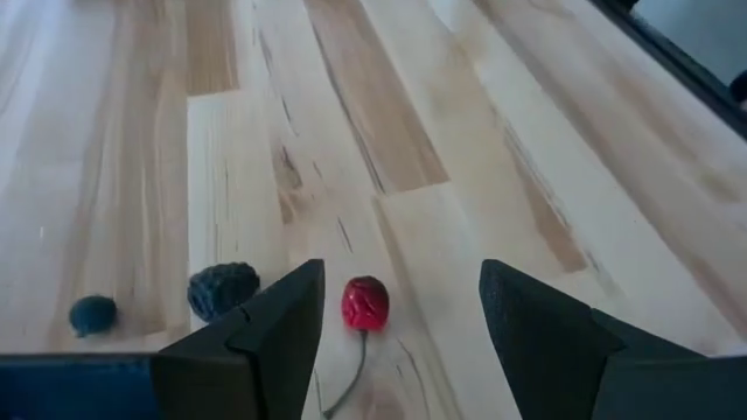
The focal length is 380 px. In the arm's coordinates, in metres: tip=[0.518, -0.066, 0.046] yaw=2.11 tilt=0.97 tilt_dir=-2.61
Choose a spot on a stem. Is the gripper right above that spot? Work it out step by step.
Stem: pixel (363, 348)
Spot straight below the gripper: (400, 338)
Error right in the image ≈ -0.015 m
Error up in the image ≈ -0.004 m
Image right, in the arm's axes = (cos(yaw), sin(yaw)) = (cos(2.11), sin(2.11)) = (-0.513, 0.858)
Image up, in the arm's axes = (-sin(yaw), cos(yaw)) = (-0.858, -0.513)
Move = error right · image right + error up · image up = -0.015 · (-0.513, 0.858) + (-0.004) · (-0.858, -0.513) = (0.011, -0.011) m
Target = tip + move = (0.518, -0.066) + (0.011, -0.011) = (0.529, -0.077) m
Distance to move = √(0.011² + (-0.011)²) = 0.016 m
Lined up (within 0.02 m)? 0.016 < 0.02, so yes
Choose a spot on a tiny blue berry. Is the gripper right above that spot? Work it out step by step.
Tiny blue berry: pixel (92, 314)
Spot straight below the gripper: (400, 338)
Error right in the image ≈ -0.120 m
Error up in the image ≈ 0.004 m
Image right, in the arm's axes = (cos(yaw), sin(yaw)) = (cos(2.11), sin(2.11)) = (-0.513, 0.858)
Image up, in the arm's axes = (-sin(yaw), cos(yaw)) = (-0.858, -0.513)
Move = error right · image right + error up · image up = -0.120 · (-0.513, 0.858) + 0.004 · (-0.858, -0.513) = (0.058, -0.105) m
Target = tip + move = (0.518, -0.066) + (0.058, -0.105) = (0.576, -0.171) m
Distance to move = √(0.058² + (-0.105)²) = 0.120 m
Lined up (within 0.02 m)? 0.120 ≥ 0.02, so no
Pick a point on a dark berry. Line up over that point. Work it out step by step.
Dark berry: pixel (222, 289)
Spot straight below the gripper: (400, 338)
Error right in the image ≈ -0.069 m
Error up in the image ≈ 0.012 m
Image right, in the arm's axes = (cos(yaw), sin(yaw)) = (cos(2.11), sin(2.11)) = (-0.513, 0.858)
Image up, in the arm's axes = (-sin(yaw), cos(yaw)) = (-0.858, -0.513)
Move = error right · image right + error up · image up = -0.069 · (-0.513, 0.858) + 0.012 · (-0.858, -0.513) = (0.025, -0.065) m
Target = tip + move = (0.518, -0.066) + (0.025, -0.065) = (0.543, -0.131) m
Distance to move = √(0.025² + (-0.065)²) = 0.070 m
Lined up before moving (within 0.02 m)? 0.070 ≥ 0.02, so no
